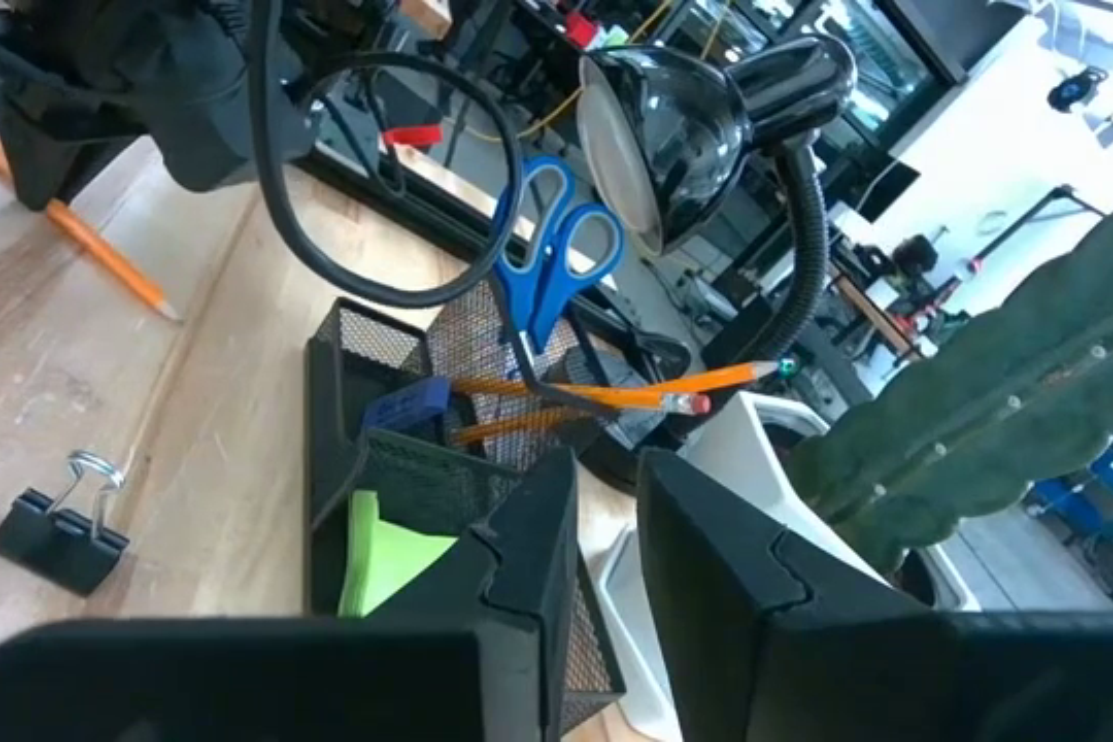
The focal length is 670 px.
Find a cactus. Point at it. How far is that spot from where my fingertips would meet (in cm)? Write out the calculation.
Where the fingertips would meet: pixel (618, 479), depth ≈ 10.9 cm
Cactus: pixel (1054, 351), depth ≈ 25.0 cm
Forward = object depth − fingertip depth = 25.0 − 10.9 = 14.1 cm
Right of the fingertips ≈ 17.9 cm
Down from the fingertips ≈ -2.4 cm
Total distance = √(forward² + right² + down²) = √(14.1² + 17.9² + (-2.4)²) = 22.9 cm
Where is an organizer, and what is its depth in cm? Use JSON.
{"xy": [440, 458], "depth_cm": 28.3}
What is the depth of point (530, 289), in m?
0.344
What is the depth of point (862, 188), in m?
3.626
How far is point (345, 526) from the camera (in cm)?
27.0
